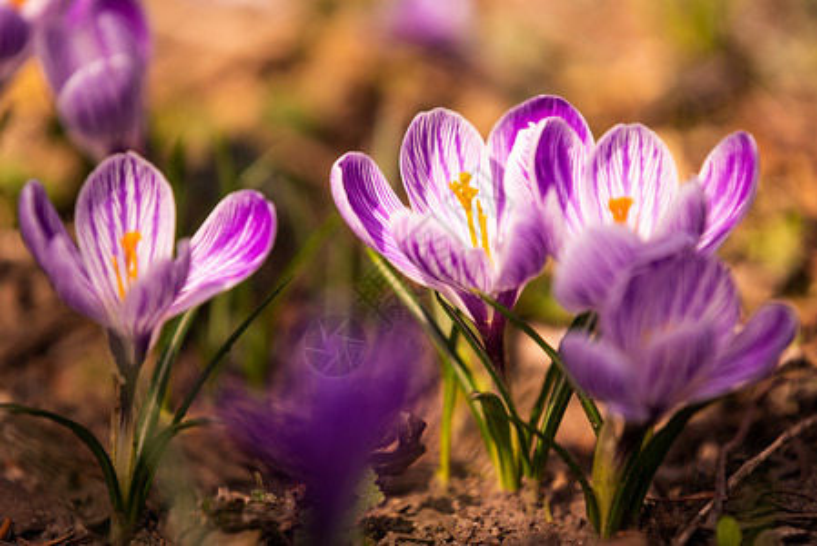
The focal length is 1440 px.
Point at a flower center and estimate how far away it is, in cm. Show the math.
Location: (468, 208)
Edge pixels: (461, 173), (488, 257)
Apparent span = √((488 - 461)² + (257 - 173)²) = 88 px
Actual span ≈ 2.3 cm
Depth = focal length · actual span / apparent span = 1440 · 2.3 / 88 = 37.6 cm
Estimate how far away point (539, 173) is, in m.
0.371
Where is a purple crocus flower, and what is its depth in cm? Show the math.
Location: (459, 206)
Edge pixels: (393, 264), (572, 108)
Apparent span = √((572 - 393)² + (264 - 108)²) = 237 px
Actual span ≈ 6.3 cm
Depth = focal length · actual span / apparent span = 1440 · 6.3 / 237 = 38.3 cm
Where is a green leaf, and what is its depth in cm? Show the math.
Location: (435, 339)
Edge pixels: (368, 248), (490, 450)
Apparent span = √((490 - 368)² + (450 - 248)²) = 236 px
Actual span ≈ 6.6 cm
Depth = focal length · actual span / apparent span = 1440 · 6.6 / 236 = 40.3 cm
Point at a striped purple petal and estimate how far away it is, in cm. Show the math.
Location: (124, 224)
Edge pixels: (111, 308), (133, 153)
Apparent span = √((133 - 111)² + (308 - 153)²) = 157 px
Actual span ≈ 4.1 cm
Depth = focal length · actual span / apparent span = 1440 · 4.1 / 157 = 37.6 cm
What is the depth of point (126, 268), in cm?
37.7
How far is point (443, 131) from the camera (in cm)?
39.2
